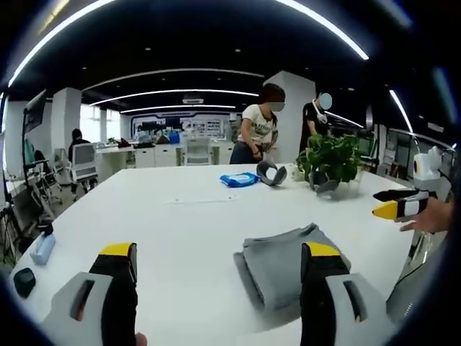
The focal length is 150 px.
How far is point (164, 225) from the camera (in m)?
0.385
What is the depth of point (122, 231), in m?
0.329
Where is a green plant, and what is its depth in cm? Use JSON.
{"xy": [330, 155], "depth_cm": 58.5}
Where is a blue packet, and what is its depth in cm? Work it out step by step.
Location: (243, 179)
Edge pixels: (222, 182), (259, 177)
Apparent size = sqrt((259 - 222)**2 + (182 - 177)**2) = 37 px
True size ~ 18.9 cm
Depth = focal length * true size / apparent size = 150 * 18.9 / 37 = 76.6 cm
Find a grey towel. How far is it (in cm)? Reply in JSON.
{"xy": [271, 259], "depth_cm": 24.2}
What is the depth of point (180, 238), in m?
0.336
